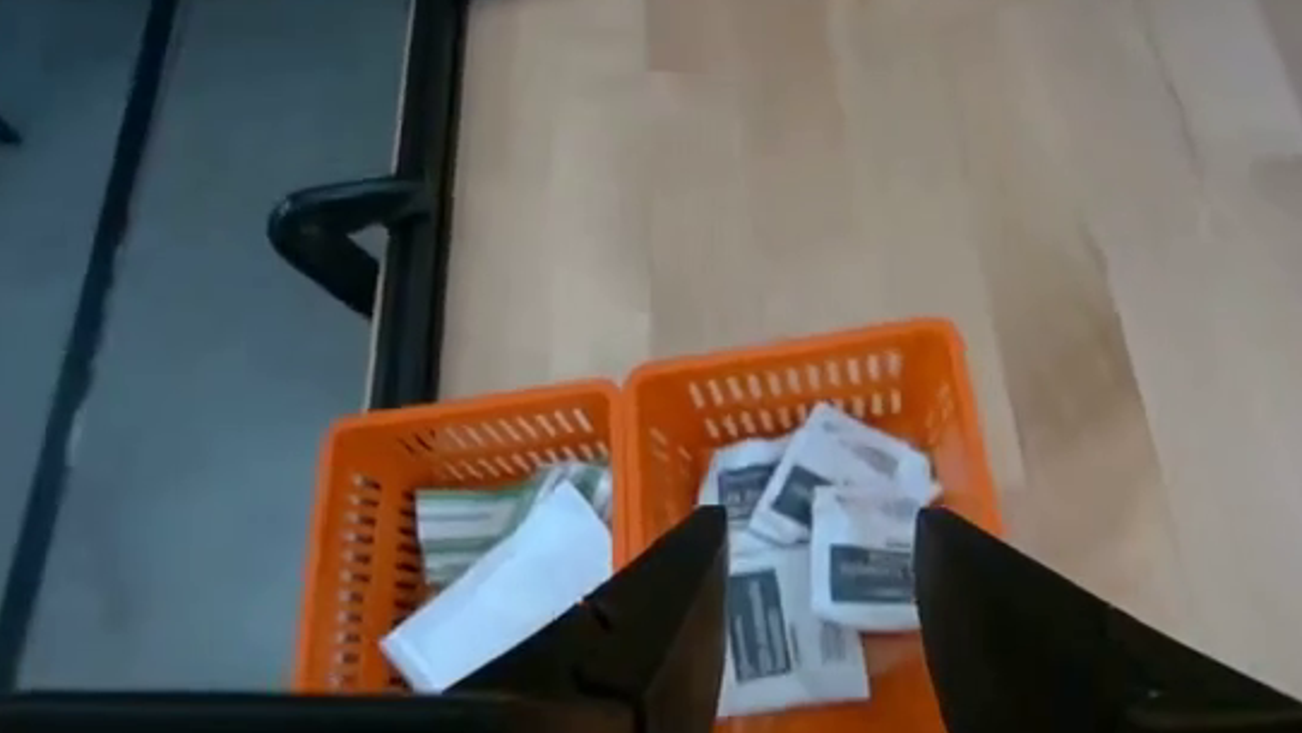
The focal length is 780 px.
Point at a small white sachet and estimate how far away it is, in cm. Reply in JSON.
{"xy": [791, 654], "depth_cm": 26.6}
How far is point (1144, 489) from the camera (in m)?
0.277
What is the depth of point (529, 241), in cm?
36.1
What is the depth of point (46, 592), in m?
1.263
